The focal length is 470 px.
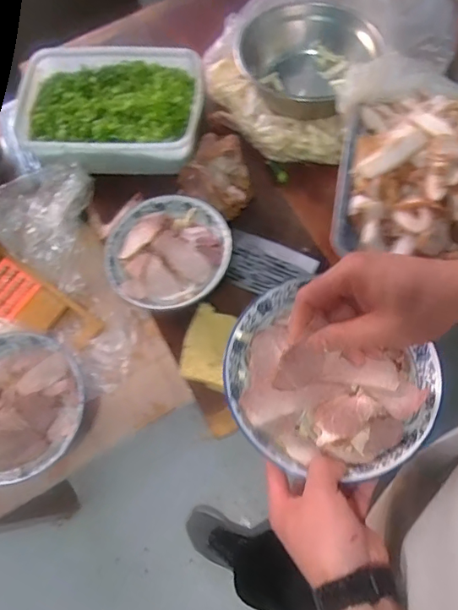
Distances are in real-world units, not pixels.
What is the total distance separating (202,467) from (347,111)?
114.0 cm

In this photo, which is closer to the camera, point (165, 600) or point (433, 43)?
point (433, 43)

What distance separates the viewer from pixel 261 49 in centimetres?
79.2

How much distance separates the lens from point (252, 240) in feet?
2.488

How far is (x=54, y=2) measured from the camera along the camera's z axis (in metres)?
1.639

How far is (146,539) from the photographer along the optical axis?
1.398 meters

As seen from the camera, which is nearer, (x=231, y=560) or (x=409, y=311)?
(x=409, y=311)

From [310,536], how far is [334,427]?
10.1 cm

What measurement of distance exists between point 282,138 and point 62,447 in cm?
57.7

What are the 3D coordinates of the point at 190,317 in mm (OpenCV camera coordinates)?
(-57, 18, 694)

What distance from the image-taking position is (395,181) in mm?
605

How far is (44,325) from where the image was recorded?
76.0 centimetres

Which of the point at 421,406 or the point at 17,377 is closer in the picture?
the point at 421,406

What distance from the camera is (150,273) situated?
68.9 cm

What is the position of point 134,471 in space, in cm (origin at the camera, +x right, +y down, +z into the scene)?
(-28.6, 50.6, 142.9)

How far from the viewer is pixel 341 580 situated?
344mm

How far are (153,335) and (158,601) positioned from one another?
3.322 feet

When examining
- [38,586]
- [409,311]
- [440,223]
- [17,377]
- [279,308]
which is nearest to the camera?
[409,311]

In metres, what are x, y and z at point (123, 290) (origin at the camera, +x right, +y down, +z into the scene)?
(-0.152, -0.021, 0.683)

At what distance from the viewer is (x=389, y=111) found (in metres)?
0.669

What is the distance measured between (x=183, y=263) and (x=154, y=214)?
9.2 cm

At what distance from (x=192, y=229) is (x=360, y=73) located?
0.314 metres

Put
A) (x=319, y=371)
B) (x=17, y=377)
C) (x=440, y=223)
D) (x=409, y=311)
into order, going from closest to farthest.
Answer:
(x=409, y=311)
(x=319, y=371)
(x=440, y=223)
(x=17, y=377)
